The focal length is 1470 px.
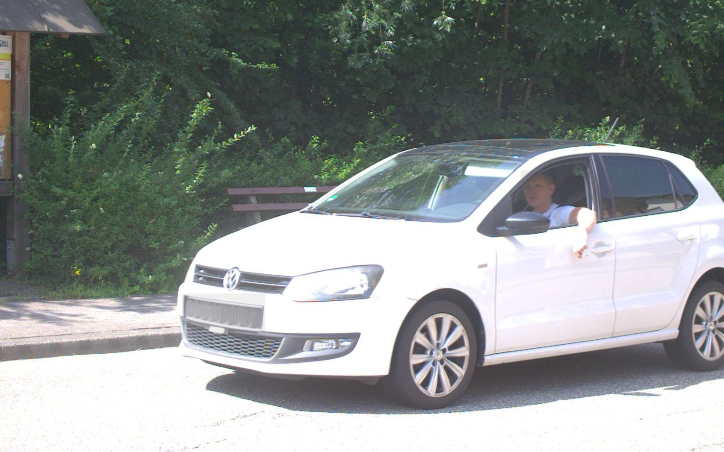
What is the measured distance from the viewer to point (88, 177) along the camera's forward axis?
1155 centimetres

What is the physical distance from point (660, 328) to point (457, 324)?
169cm

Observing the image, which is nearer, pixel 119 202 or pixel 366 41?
pixel 119 202

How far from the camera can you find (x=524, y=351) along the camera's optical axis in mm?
8189

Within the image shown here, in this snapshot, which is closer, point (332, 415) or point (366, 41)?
point (332, 415)

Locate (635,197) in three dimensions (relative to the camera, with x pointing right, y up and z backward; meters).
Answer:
(1.74, 0.18, -9.33)

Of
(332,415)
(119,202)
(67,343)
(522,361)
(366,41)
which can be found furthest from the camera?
(366,41)

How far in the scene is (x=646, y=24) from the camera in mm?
16954

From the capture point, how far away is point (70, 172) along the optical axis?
37.8 feet

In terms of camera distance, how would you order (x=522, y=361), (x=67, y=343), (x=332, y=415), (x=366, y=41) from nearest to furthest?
1. (x=332, y=415)
2. (x=522, y=361)
3. (x=67, y=343)
4. (x=366, y=41)

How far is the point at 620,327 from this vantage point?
861 centimetres

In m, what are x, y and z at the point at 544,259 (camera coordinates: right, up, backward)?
(1.02, -0.18, -8.18)

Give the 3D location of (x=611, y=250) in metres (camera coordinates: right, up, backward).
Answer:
(1.45, -0.14, -8.55)

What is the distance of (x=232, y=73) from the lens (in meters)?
17.0

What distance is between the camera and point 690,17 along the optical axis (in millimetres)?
17396

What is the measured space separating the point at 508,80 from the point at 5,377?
1109 centimetres

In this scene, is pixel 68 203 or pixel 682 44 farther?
pixel 682 44

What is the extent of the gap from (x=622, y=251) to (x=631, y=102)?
10.1 metres

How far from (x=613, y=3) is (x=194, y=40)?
24.1 ft

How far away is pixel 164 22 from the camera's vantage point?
606 inches

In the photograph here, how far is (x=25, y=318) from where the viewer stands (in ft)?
33.1

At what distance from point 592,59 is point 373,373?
1186 cm

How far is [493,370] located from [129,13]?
838 centimetres
